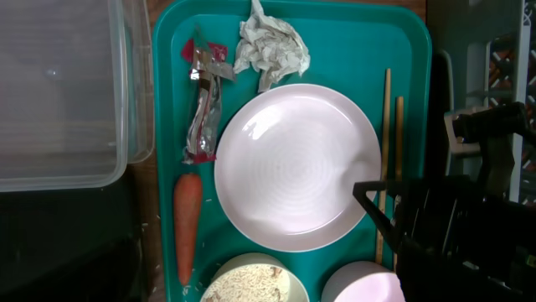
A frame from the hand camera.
I need to line up with the carrot seen at 188,187. How far sideways? Use a full sentence. Answer: The left-right offset of the carrot seen at 188,187 with respect to the end effector is 8.1 cm to the left.
my fingertips and the chopstick seen at 388,72: how far apart? Use a full sentence. Answer: The gap between the jaw tips and the chopstick seen at 388,72 is about 29.1 cm.
Determine the left-right offset of the plate seen at 298,147 from the fingertips. Use a full sentence. Answer: Centering the tool tip on the plate seen at 298,147 calls for a sideways translation of 3.4 cm to the right.
From the camera's perspective on the wrist, up or down to point at the tray seen at 363,39? Use a full sentence. Answer: In the camera picture, the jaws need to travel toward the tray seen at 363,39 by going up.
Estimate how far from the lens the plate seen at 298,147 is. Use a full sentence. Answer: In this image, the depth of the plate seen at 298,147 is roughly 31.2 cm.
From the tips of the fingers, how far forward along the approach axis is the carrot seen at 188,187? Use a full sentence. Answer: Moving straight along its axis, the tool tip reaches the level of the carrot seen at 188,187 after 16.2 cm.
